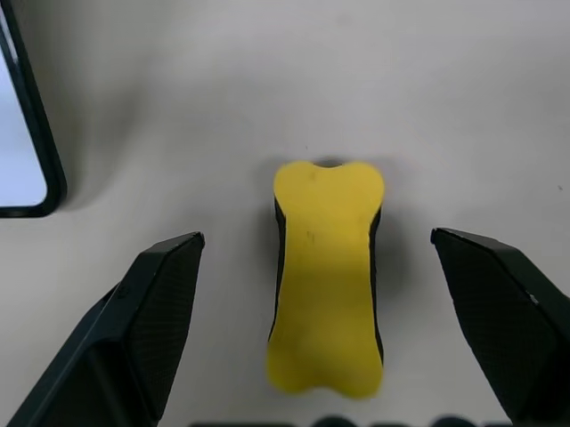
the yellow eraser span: 0.063 meters
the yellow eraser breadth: 0.028 meters
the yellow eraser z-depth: 0.098 meters
